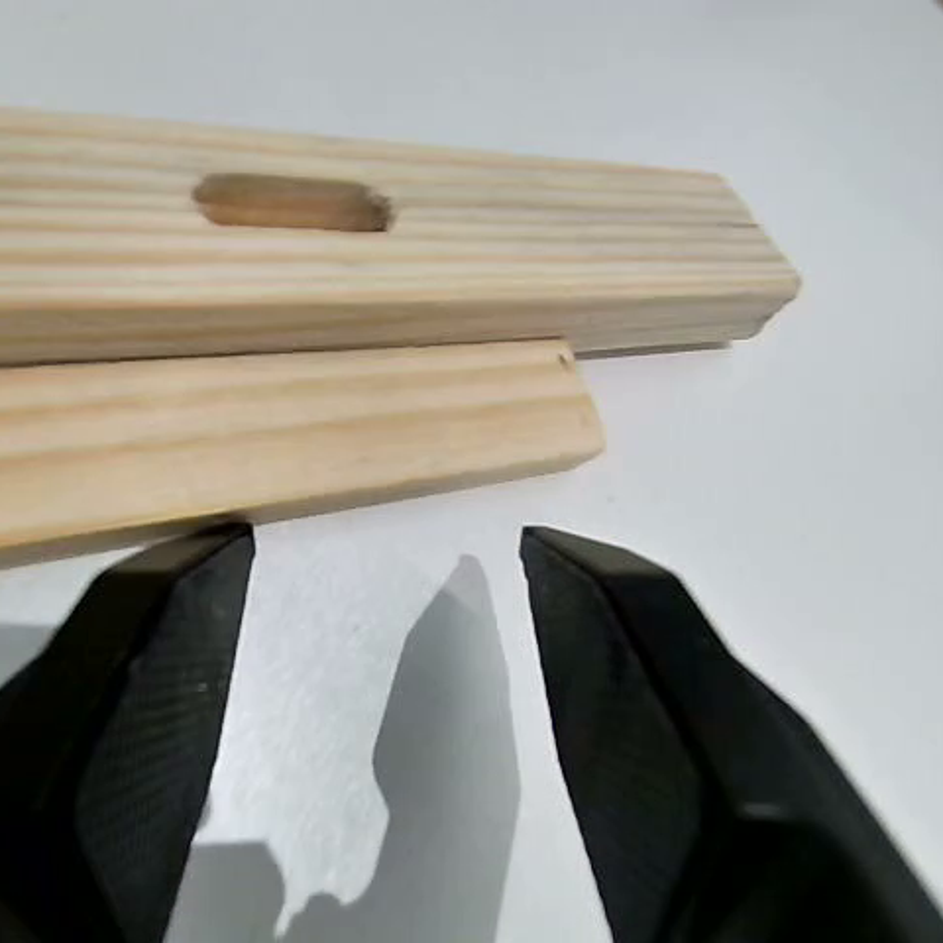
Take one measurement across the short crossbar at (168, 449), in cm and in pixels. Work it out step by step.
Real span ≈ 2.9 cm
Opposite edges: (153, 361), (182, 528)
Span in pixels = √((182 − 153)² + (528 − 361)²) = 169 px
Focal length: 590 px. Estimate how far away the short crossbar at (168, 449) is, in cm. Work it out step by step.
Distance = focal length × real span / span in pixels = 590 × 2.9 / 169 = 10.1 cm
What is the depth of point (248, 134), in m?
0.110
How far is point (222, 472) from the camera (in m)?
0.097
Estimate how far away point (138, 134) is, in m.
0.102
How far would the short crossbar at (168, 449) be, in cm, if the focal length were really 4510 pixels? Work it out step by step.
Distance = focal length × real span / span in pixels = 4510 × 2.9 / 169 = 77.4 cm
